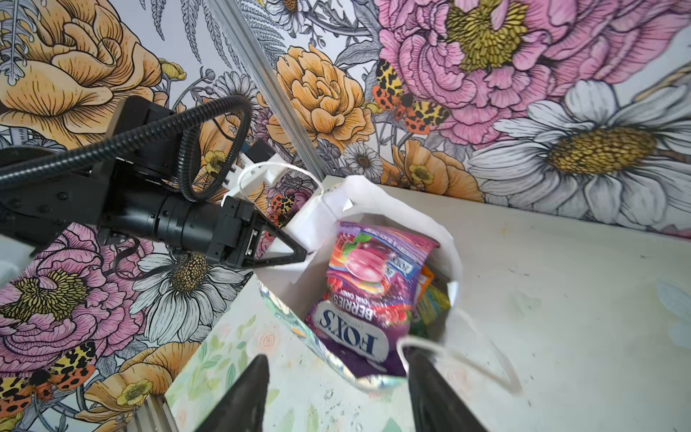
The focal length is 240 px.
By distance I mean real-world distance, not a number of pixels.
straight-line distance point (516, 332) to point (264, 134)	65.7 cm
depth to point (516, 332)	36.7 cm
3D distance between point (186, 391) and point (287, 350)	25.8 cm
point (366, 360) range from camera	26.0 cm
